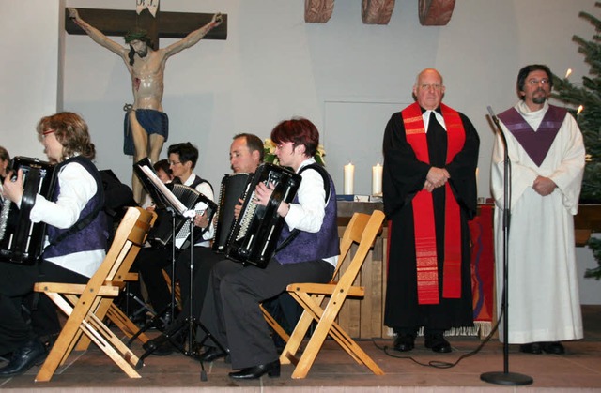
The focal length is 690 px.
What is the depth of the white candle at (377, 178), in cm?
622.1
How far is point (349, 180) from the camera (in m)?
6.340
